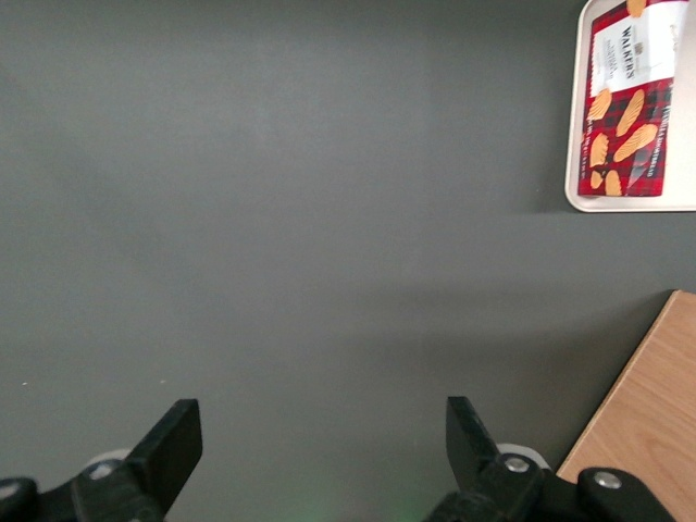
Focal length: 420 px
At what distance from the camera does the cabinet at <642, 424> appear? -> Estimated at 53.9 cm.
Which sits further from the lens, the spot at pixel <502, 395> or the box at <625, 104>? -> The spot at pixel <502, 395> is the more distant one.
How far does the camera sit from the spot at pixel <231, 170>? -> About 56.3 cm.
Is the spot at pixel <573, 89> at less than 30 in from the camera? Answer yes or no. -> Yes
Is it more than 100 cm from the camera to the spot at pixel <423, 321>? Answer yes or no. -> No
